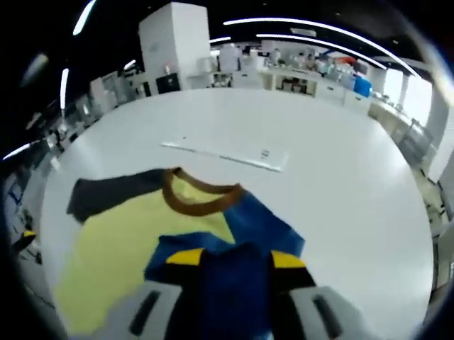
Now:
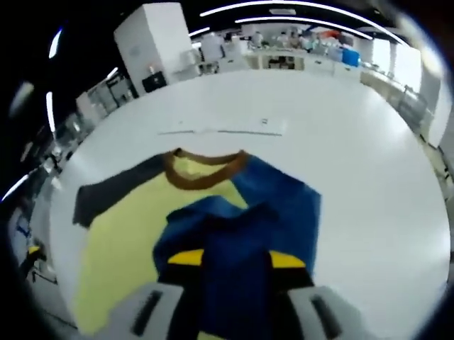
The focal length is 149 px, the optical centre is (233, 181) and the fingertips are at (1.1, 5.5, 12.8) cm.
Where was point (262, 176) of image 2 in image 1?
[253, 213]
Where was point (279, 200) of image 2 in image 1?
[265, 241]
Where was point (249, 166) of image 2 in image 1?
[242, 201]
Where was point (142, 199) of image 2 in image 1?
[137, 212]
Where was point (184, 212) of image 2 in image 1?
[174, 239]
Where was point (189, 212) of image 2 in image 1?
[179, 240]
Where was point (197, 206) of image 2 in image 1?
[187, 237]
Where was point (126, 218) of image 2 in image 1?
[121, 227]
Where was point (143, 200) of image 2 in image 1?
[138, 213]
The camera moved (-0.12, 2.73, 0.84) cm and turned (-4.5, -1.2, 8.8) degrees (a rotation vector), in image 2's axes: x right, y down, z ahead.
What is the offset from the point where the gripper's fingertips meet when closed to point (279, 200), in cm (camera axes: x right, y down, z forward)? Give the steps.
Match in image 1: (265, 241)
Lens distortion: too large to triangulate
Depth ≈ 15.2 cm
Right of the camera = (x − centre x) × depth ÷ focal length = (279 − 233) × 15.2 ÷ 149 = 4.7 cm
Down from the camera = (y − centre y) × depth ÷ focal length = (200 − 181) × 15.2 ÷ 149 = 1.9 cm
Offset = (right, down, depth) − fingertips = (4.7, 1.9, 15.2) − (1.1, 5.5, 12.8) = (3.6, -3.6, 2.4) cm
If I closed now, would that point be between the fingertips? no
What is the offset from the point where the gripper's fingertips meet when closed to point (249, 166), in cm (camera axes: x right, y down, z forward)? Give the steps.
Match in image 1: (242, 201)
Lens distortion: small
Corrected for the turn = (242, 201) rotated by (4.5, 1.2, -8.8) degrees = (247, 187)
Parallax in y = 187 − 166 = 21 px
Pixels from centre = 187 − 181 = 6 px
Depth = (focal length × move down − pixels from centre × move ahead) ÷ parallax = (149 × 2.73 − 6 × 0.84) ÷ 21 = (406.77 − 5.04) ÷ 21 = 401.73 ÷ 21 = 19.1 cm
Right of the camera = (x − centre x) × depth ÷ focal length = (249 − 233) × 19.1 ÷ 149 = 2.1 cm
Down from the camera = (y − centre y) × depth ÷ focal length = (166 − 181) × 19.1 ÷ 149 = -1.9 cm
Offset = (right, down, depth) − fingertips = (2.1, -1.9, 19.1) − (1.1, 5.5, 12.8) = (1.0, -7.4, 6.3) cm
If I closed now, would that point be between the fingertips? no
